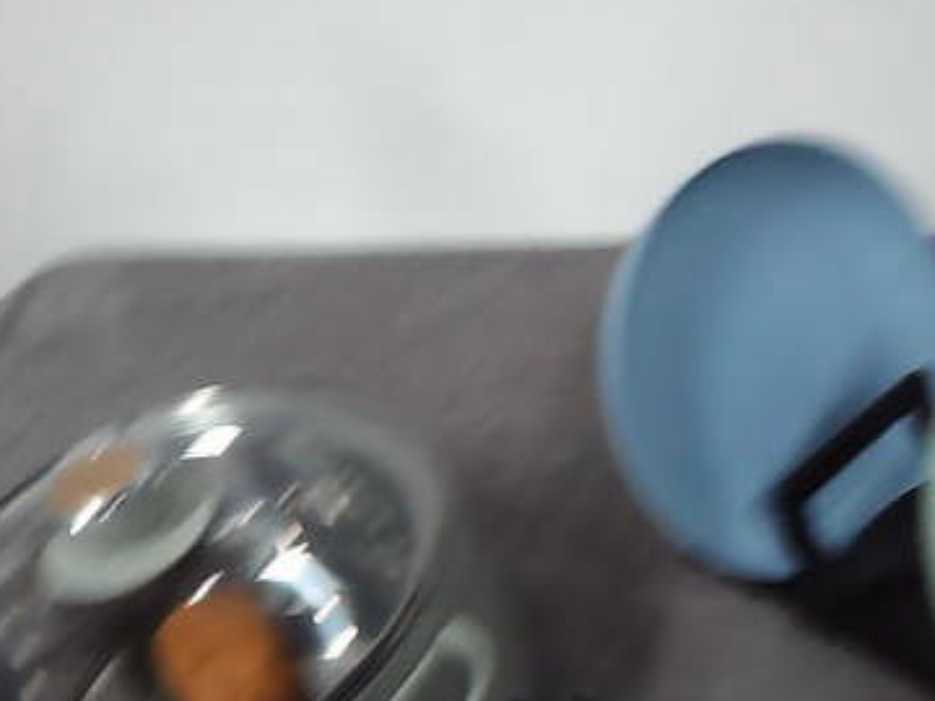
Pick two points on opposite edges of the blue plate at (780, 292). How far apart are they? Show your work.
Physical size ~ 18.8 cm
Edges: (641, 503), (885, 186)
Size in pixels = sqrt((885 - 641)**2 + (503 - 186)**2) = 400 px
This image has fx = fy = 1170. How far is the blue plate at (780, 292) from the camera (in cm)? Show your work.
Depth = focal length * physical size / size in pixels = 1170 * 18.8 / 400 = 55.0 cm
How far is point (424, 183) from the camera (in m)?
0.894
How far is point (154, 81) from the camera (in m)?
0.928
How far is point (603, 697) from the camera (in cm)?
54.4
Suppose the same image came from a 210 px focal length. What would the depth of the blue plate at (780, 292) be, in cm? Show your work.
Depth = focal length * physical size / size in pixels = 210 * 18.8 / 400 = 9.9 cm
